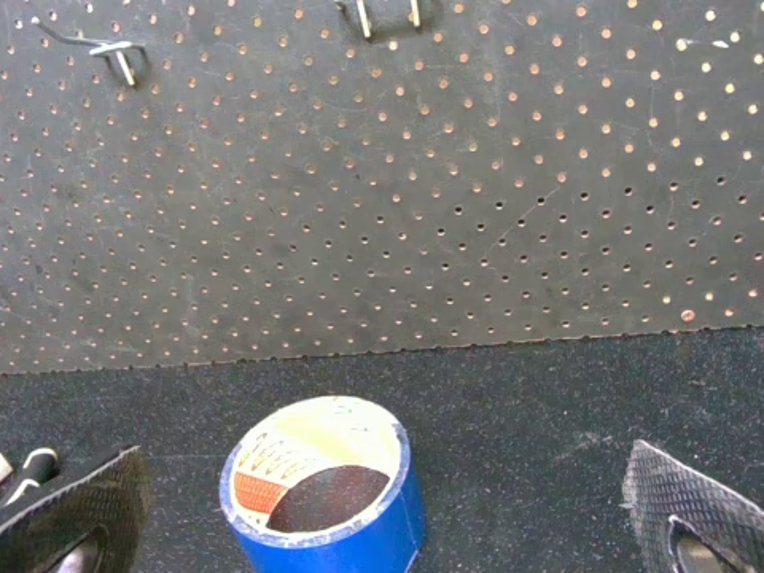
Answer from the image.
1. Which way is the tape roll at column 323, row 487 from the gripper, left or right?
left
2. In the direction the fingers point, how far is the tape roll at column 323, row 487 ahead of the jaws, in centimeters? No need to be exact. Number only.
13
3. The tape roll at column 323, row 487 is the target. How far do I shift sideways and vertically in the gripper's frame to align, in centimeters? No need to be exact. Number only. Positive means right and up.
(-4, -16)
